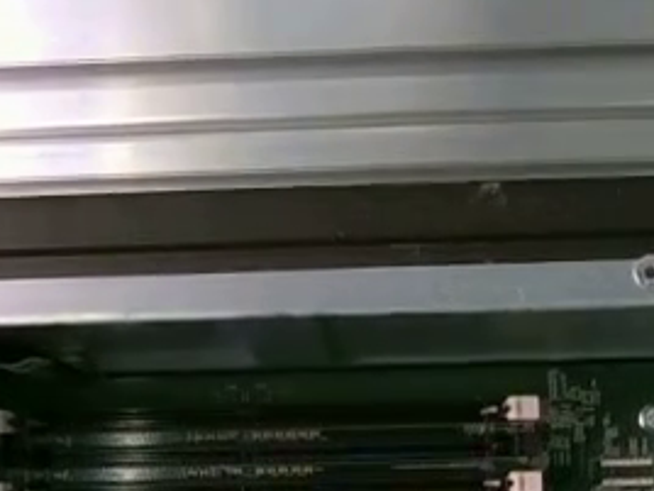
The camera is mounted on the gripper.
How far into the scene is the surface at (501,221), counting from the camera, in inches? Answer in JSON. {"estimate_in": 5.4}
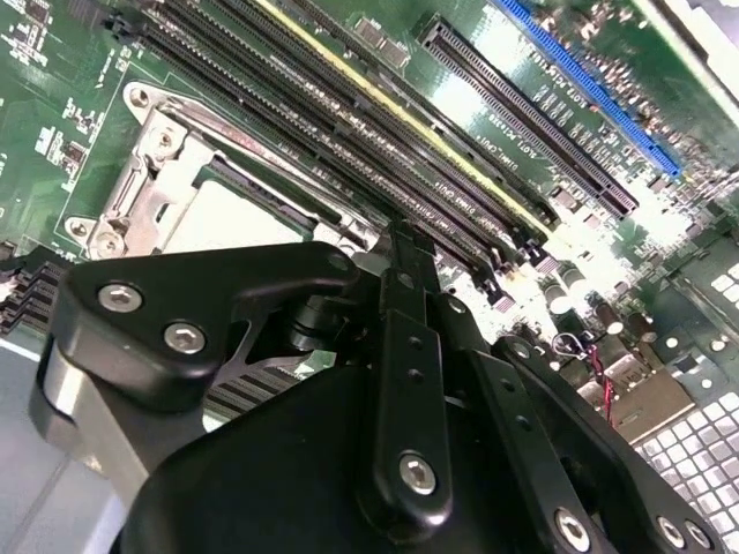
How far into the scene is the surface at (453,317), counting from the camera, in inches? Answer in JSON. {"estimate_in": 4.8}
